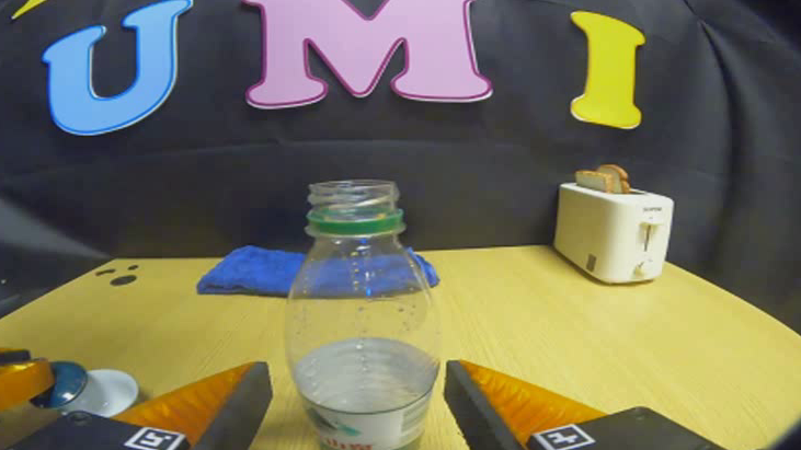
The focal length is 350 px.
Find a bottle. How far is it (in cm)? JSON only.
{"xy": [362, 320], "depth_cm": 12.9}
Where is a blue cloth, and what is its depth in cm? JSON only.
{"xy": [254, 270], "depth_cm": 55.0}
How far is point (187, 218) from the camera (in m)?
0.586
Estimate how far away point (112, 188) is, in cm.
52.7
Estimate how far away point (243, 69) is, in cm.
47.2
